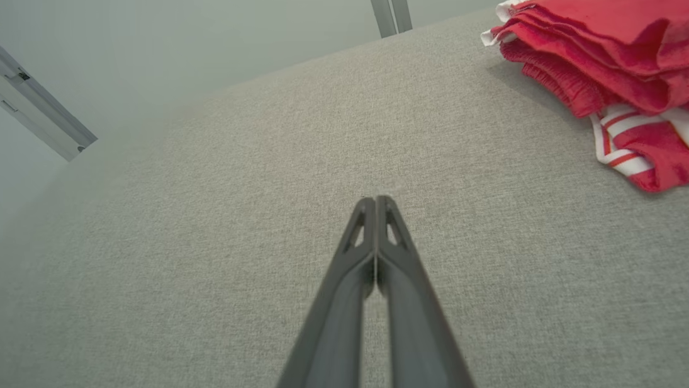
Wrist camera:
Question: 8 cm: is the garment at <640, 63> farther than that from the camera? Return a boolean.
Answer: true

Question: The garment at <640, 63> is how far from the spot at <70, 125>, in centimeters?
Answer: 127.8 cm

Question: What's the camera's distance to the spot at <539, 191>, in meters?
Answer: 0.177 m

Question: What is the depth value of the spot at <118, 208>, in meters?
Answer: 0.342 m

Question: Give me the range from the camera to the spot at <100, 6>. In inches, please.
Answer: 28.6 in

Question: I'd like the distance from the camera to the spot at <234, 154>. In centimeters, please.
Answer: 32.4 cm

